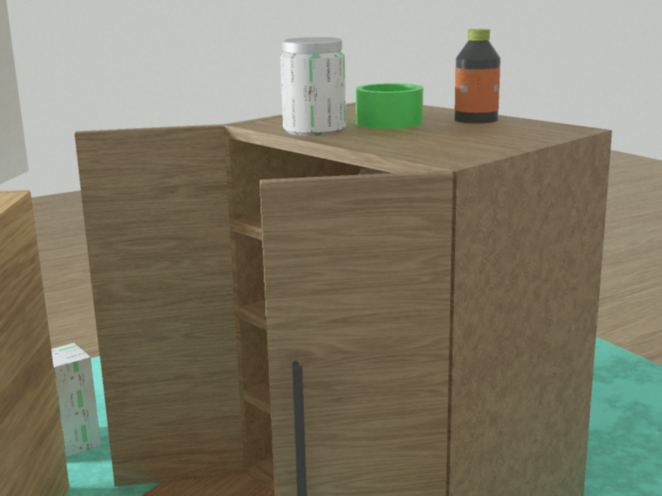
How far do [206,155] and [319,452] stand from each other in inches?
17.96

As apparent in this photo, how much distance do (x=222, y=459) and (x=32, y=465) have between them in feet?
0.972

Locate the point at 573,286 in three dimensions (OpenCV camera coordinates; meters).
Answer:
(0.315, 0.050, 1.141)

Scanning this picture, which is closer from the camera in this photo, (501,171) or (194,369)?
(501,171)

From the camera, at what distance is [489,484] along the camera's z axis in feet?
3.625

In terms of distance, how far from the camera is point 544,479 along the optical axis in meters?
1.199

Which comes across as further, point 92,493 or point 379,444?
point 92,493

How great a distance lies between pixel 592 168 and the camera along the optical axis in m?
1.109

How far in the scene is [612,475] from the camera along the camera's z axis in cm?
136.5

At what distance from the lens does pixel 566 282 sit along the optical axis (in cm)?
112.6

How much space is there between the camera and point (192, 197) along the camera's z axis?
4.072 ft

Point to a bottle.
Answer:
[477, 80]

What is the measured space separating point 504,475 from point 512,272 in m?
0.277

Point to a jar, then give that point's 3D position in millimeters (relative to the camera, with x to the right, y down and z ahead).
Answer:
(313, 86), at (-22, -203, 1104)

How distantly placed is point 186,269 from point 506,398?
19.30 inches

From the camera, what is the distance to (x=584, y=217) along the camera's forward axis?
1.122 m

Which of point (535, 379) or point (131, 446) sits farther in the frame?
point (131, 446)

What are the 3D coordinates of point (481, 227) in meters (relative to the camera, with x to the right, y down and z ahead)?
(0.167, -0.023, 0.976)

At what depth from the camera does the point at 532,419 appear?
1.142 metres
